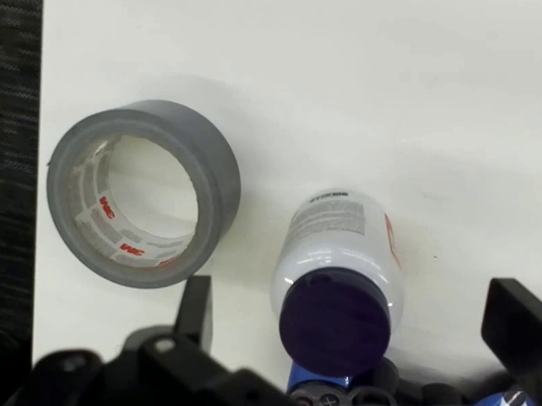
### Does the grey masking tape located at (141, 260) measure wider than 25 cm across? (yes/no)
no

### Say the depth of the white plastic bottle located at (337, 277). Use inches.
The white plastic bottle located at (337, 277) sits about 8.1 in away.

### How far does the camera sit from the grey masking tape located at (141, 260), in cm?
It's 29.8 cm away.

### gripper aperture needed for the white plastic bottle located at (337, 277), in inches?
2.3 in wide.

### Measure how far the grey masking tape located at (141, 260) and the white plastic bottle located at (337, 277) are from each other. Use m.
Best guess: 0.139 m.

